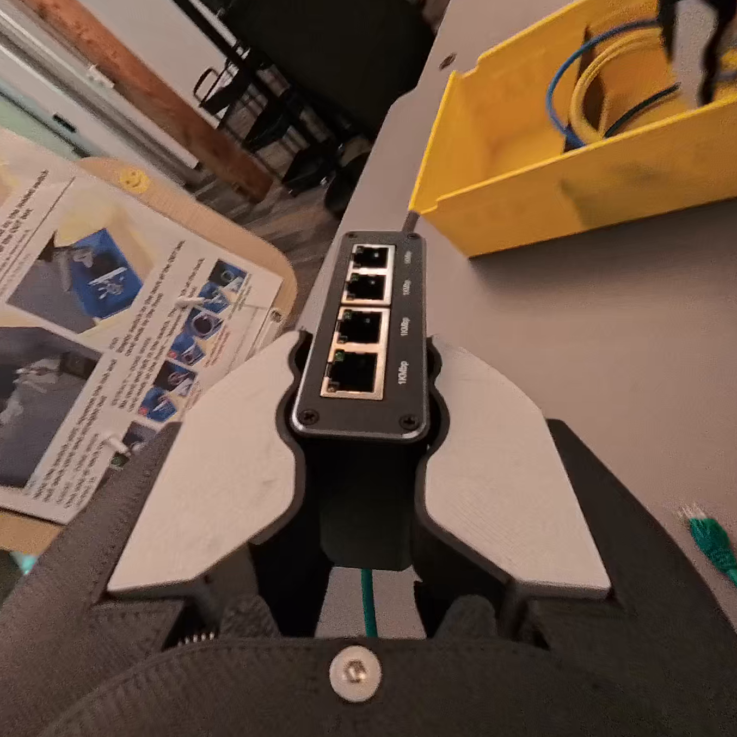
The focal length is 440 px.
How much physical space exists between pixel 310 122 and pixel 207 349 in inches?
113.24

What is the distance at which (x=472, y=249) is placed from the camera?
48.9cm

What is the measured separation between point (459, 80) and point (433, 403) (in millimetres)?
553

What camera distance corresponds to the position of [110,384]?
0.384 meters

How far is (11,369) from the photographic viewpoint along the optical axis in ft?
1.159

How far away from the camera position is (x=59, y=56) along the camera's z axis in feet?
11.910

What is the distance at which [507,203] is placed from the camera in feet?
1.344

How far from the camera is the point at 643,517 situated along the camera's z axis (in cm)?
7.2

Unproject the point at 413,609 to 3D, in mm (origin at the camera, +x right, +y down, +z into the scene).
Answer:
(37, 201, 363)

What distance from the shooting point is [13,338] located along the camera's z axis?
356 millimetres

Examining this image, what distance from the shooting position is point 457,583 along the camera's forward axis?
0.070 m

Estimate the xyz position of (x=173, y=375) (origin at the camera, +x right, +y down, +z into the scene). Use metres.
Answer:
(-0.181, 0.007, 0.408)

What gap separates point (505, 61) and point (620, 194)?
0.235m

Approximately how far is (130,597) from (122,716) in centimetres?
1.7

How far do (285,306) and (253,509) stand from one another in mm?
409

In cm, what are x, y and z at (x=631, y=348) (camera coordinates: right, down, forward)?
(21.0, -1.5, 34.9)

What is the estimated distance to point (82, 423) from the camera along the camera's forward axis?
372 millimetres
